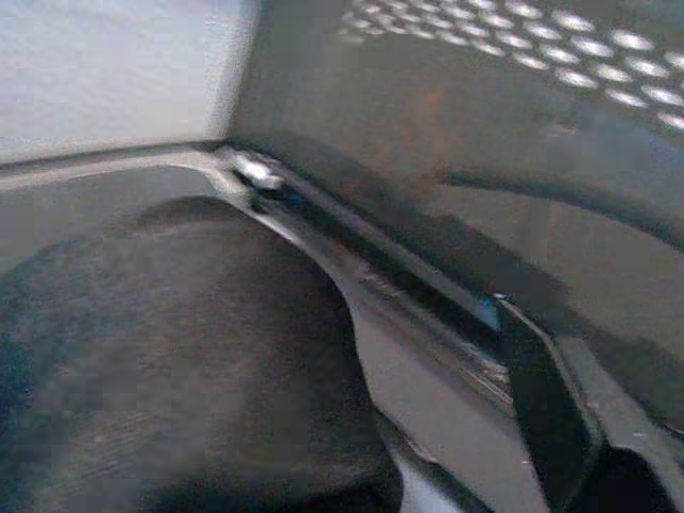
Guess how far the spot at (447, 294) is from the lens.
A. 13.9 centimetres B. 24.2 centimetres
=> B
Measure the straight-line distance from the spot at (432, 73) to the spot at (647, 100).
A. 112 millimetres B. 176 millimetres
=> A
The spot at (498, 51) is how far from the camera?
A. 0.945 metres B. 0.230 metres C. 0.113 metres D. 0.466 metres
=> B
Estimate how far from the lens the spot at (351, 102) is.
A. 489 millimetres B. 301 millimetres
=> B
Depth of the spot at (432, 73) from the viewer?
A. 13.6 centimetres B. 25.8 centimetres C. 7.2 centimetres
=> B
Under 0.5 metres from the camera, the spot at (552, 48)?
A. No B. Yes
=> B
